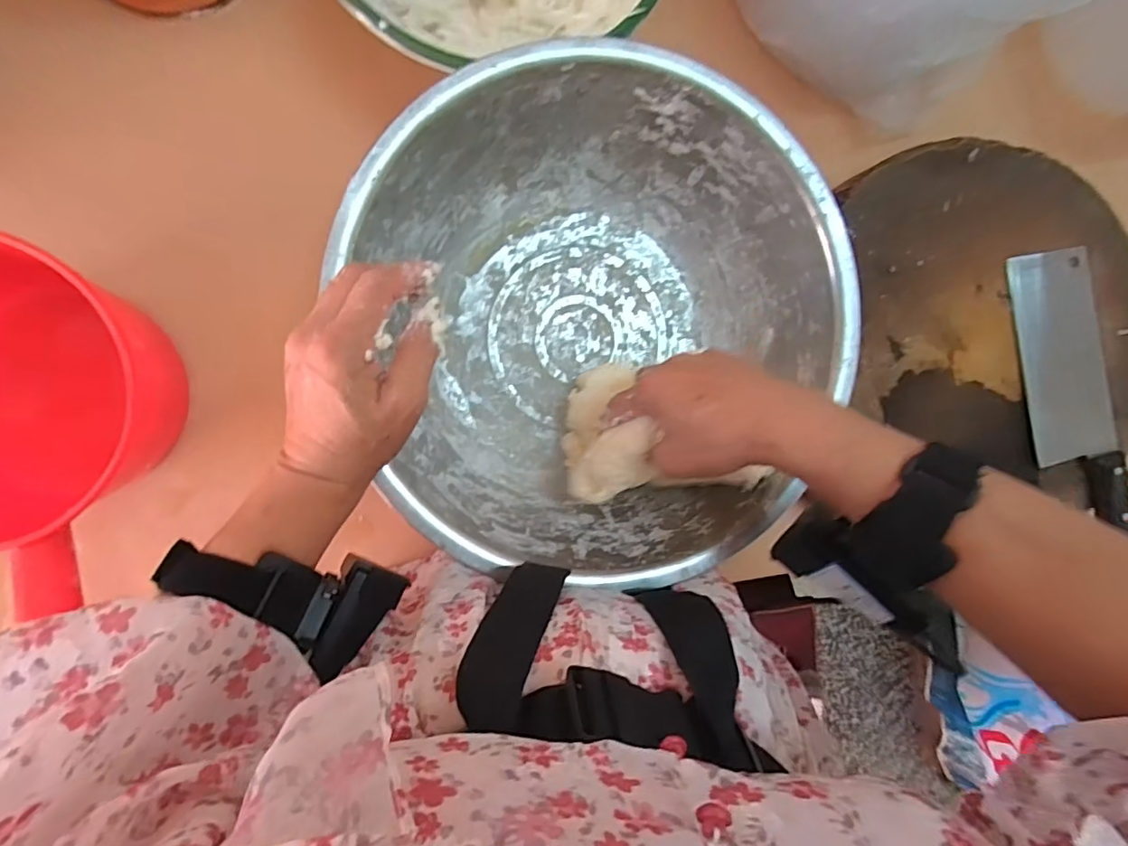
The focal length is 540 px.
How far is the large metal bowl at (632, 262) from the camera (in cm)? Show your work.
Edge pixels: (590, 37), (590, 587)
Actual span ≈ 40.3 cm
Apparent span = 587 - 37 = 550 px
Depth = focal length · actual span / apparent span = 540 · 40.3 / 550 = 39.6 cm
